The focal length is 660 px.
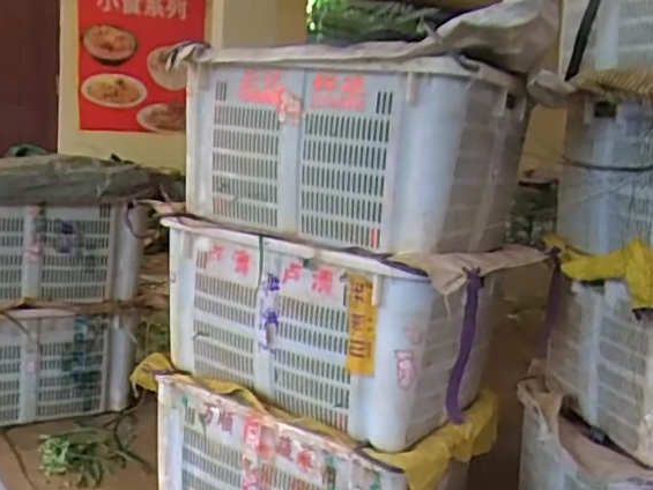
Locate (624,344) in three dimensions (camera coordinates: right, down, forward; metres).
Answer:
(0.628, 0.211, 1.386)

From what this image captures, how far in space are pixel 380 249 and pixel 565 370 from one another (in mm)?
648

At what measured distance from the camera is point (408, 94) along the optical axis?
3.762ft

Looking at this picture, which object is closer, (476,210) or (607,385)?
(476,210)

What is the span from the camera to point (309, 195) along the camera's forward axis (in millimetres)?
1320

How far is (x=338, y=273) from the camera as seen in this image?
48.66 inches

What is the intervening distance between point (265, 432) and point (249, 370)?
0.433 ft

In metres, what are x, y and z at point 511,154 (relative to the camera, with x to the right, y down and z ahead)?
(0.396, -0.194, 1.410)

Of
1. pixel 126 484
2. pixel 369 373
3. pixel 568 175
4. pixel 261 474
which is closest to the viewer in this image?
pixel 369 373

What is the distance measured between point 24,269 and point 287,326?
106.7 cm

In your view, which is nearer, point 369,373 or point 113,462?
point 369,373

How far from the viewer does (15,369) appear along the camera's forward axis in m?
1.977

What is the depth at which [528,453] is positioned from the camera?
165.2 centimetres

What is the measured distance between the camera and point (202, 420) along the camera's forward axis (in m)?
1.457

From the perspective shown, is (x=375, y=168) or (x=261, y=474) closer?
(x=375, y=168)

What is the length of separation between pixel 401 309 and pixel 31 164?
4.524ft

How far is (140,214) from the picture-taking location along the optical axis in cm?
152.4

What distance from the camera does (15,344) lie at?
1954 mm

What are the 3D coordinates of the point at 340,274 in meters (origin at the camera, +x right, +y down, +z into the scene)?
(0.026, 0.055, 1.225)

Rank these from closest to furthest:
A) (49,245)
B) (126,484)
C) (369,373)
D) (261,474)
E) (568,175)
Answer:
(369,373) → (261,474) → (568,175) → (126,484) → (49,245)

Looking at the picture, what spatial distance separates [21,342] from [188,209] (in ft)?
2.668

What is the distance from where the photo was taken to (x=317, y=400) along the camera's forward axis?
1.284 m

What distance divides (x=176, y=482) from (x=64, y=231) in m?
0.888
